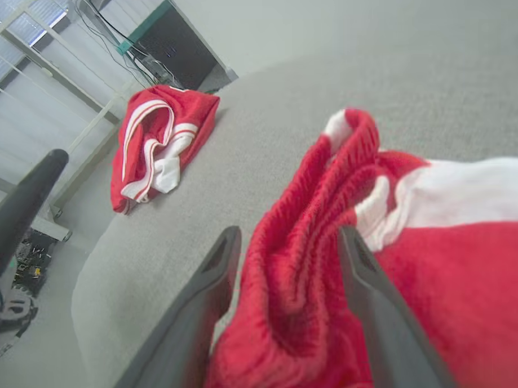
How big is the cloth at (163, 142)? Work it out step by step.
Real size: about 15.5 cm
Edge pixels: (152, 197), (175, 88)
Size in pixels = sqrt((175 - 152)^2 + (197 - 88)^2) = 111 px
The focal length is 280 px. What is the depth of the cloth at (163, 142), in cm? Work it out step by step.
Depth = focal length * real size / size in pixels = 280 * 15.5 / 111 = 39.1 cm
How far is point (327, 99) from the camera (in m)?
0.265
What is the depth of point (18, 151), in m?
2.507
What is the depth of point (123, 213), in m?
0.414
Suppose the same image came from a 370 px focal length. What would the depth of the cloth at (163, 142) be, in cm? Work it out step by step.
Depth = focal length * real size / size in pixels = 370 * 15.5 / 111 = 51.7 cm
